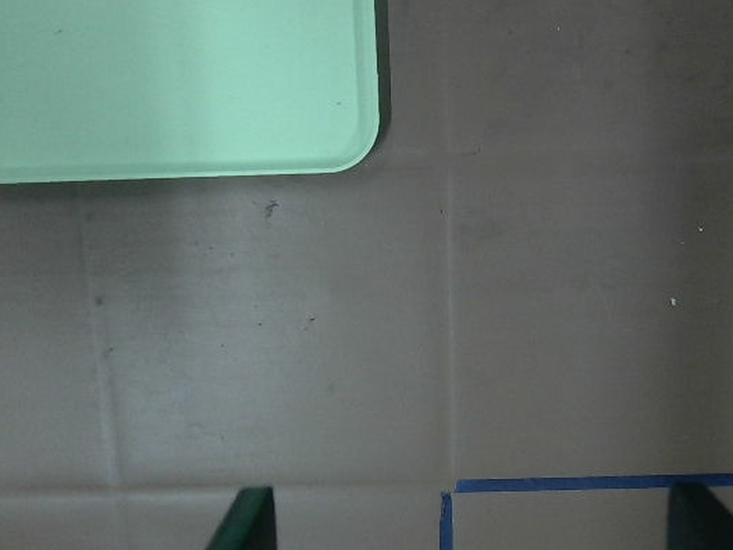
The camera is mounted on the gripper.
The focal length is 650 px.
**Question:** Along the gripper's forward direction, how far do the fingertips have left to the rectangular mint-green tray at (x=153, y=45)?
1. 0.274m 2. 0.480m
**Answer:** 1.

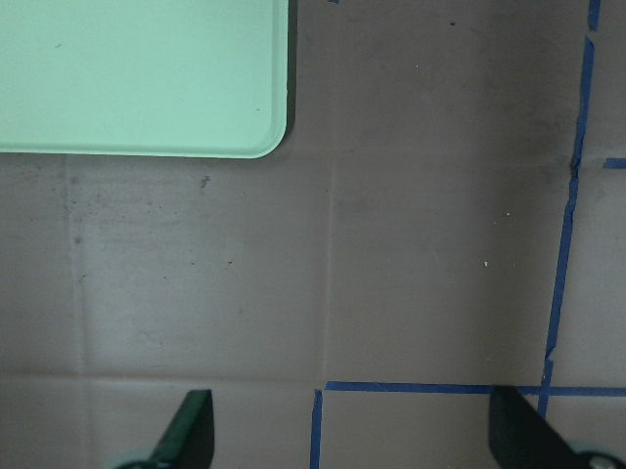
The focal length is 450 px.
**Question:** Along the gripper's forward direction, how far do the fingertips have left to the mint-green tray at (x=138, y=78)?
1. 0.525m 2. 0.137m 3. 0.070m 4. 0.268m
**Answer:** 4.

